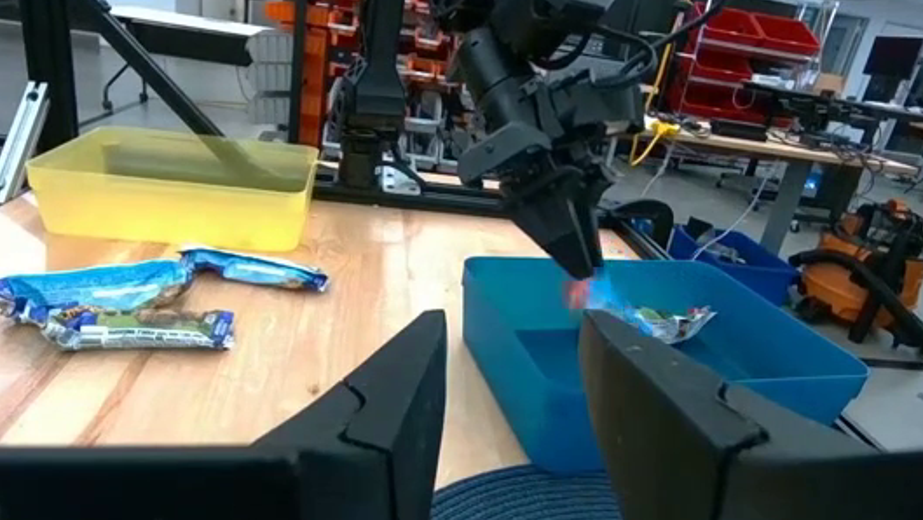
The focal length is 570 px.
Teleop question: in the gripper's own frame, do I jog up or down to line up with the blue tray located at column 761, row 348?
down
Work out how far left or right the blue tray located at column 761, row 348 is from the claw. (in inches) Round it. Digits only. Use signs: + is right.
10
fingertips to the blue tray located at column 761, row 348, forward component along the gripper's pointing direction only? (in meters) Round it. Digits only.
0.32
